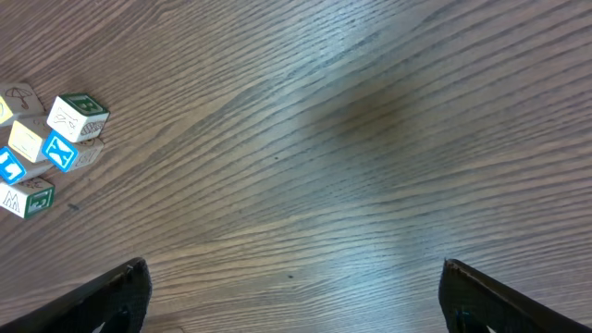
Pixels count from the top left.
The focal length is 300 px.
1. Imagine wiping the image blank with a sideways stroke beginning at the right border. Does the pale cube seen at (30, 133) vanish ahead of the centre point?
no
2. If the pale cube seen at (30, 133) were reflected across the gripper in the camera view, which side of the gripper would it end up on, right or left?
right
